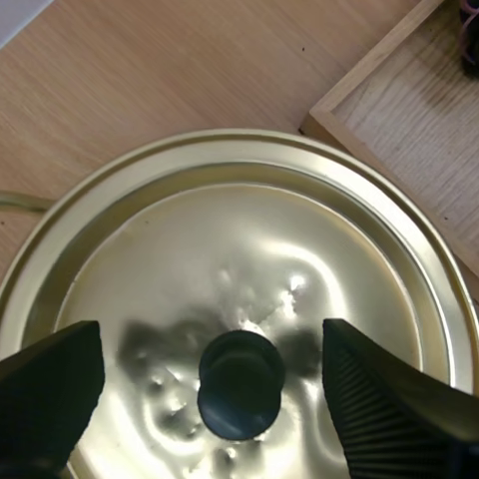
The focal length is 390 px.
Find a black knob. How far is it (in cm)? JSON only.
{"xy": [240, 383], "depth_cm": 10.5}
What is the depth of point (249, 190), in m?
0.142
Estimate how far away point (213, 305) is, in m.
0.133
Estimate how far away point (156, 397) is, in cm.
12.9
